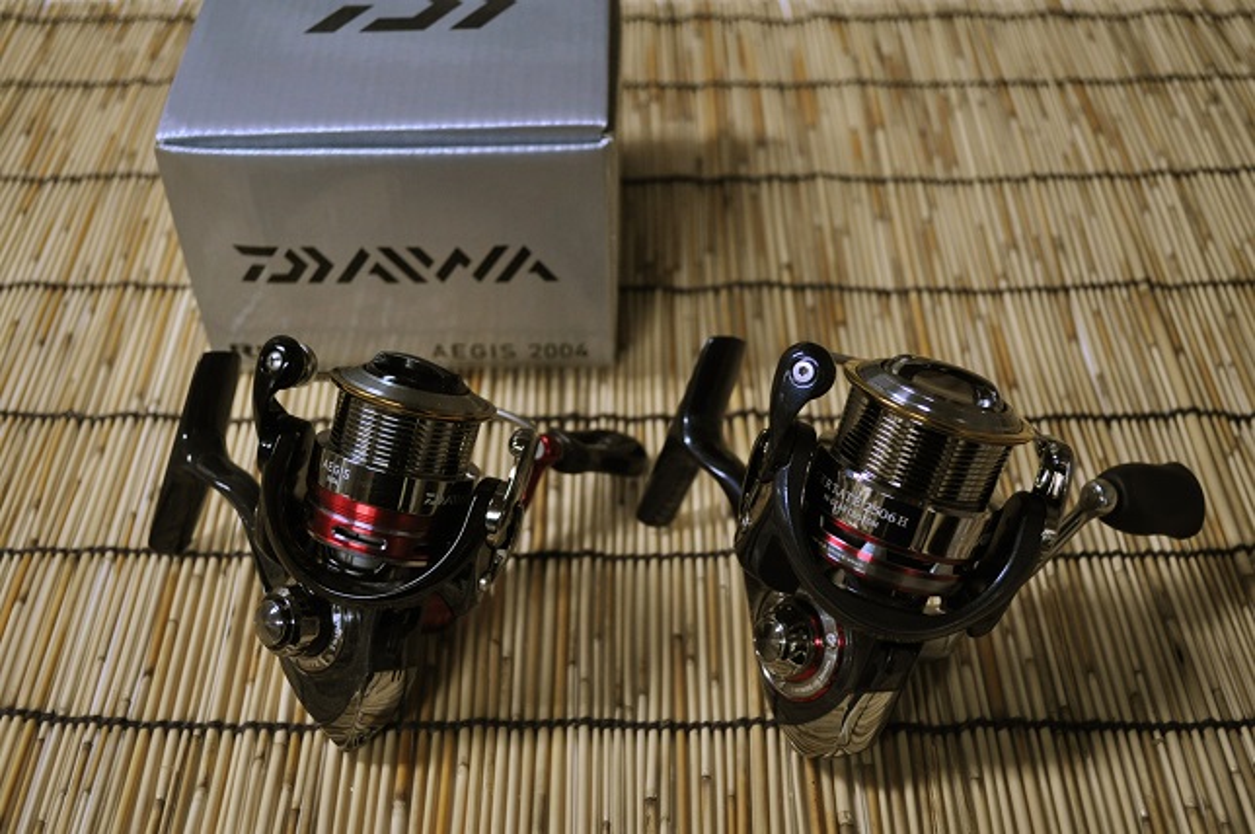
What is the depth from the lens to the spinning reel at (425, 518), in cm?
41.2
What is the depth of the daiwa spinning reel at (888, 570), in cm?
40.5
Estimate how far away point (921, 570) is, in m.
0.35
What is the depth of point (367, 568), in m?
0.36
